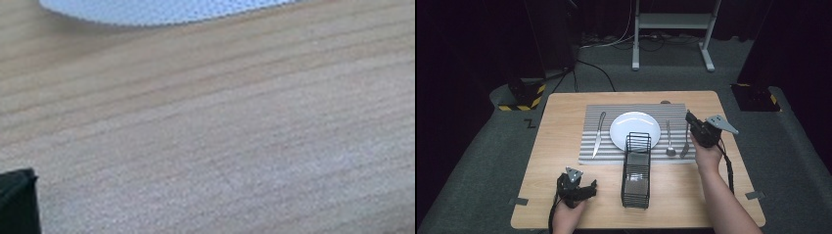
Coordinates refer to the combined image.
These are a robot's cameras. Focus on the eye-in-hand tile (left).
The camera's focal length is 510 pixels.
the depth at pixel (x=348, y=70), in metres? Around 0.129 metres
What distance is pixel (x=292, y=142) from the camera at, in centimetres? Around 11.7 centimetres
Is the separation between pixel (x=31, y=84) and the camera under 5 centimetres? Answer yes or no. No
